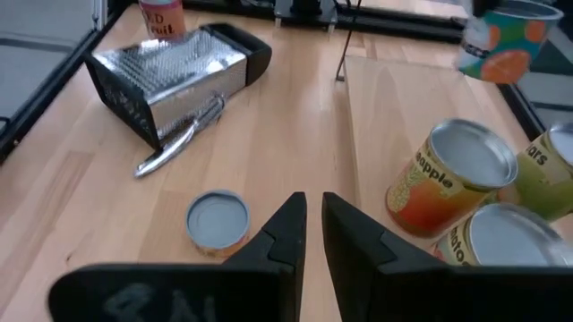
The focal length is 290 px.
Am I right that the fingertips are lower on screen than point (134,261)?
No.

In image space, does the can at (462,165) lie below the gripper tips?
No.

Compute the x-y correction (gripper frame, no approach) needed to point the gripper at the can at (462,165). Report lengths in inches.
To line the gripper up with the can at (462,165) in its own frame, it should move 5.0 in right and 1.1 in down.

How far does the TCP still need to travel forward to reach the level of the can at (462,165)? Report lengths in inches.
The forward distance from the fingertips along the tool axis to the can at (462,165) is 4.5 in.

